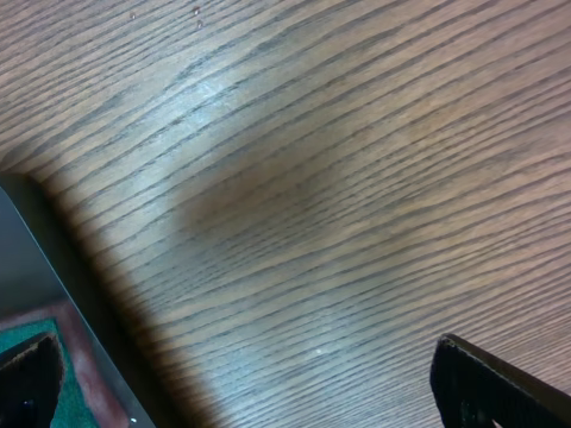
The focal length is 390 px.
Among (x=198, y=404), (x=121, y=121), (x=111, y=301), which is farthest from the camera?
(x=198, y=404)

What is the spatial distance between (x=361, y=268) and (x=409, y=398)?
97 mm

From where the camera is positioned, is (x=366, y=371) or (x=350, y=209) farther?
(x=366, y=371)

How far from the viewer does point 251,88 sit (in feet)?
0.663

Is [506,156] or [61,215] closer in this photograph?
[61,215]

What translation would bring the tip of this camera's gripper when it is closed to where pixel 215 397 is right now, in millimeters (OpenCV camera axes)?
(-34, 81, 145)

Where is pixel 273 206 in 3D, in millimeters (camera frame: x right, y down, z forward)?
(-7, -4, 217)

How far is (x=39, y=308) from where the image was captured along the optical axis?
8.28 inches

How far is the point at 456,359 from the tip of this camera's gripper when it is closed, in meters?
0.048

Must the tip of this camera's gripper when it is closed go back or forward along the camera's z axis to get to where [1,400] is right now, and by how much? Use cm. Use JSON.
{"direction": "back", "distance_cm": 2.7}

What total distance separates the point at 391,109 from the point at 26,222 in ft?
0.631

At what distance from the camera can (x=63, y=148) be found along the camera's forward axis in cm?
19.6

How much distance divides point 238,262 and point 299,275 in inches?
1.43

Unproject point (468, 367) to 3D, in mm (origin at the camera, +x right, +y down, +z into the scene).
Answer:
(38, 32, 85)

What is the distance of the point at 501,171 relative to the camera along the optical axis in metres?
0.229

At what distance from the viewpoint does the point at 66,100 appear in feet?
0.628

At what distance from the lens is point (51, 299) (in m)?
0.210

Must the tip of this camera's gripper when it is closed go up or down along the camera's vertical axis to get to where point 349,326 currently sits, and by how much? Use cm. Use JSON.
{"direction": "down", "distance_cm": 3.4}

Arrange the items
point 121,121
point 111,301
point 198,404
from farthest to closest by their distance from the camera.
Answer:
1. point 198,404
2. point 111,301
3. point 121,121

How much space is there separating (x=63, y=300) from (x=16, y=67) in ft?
0.425

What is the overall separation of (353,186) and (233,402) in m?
0.154

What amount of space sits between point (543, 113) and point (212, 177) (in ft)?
0.604

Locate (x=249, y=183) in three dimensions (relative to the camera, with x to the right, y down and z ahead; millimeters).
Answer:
(-20, -17, 213)

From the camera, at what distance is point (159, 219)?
0.211 m

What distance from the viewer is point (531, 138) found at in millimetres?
227

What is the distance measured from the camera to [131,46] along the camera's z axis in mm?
190

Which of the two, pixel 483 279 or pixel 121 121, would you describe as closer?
pixel 121 121
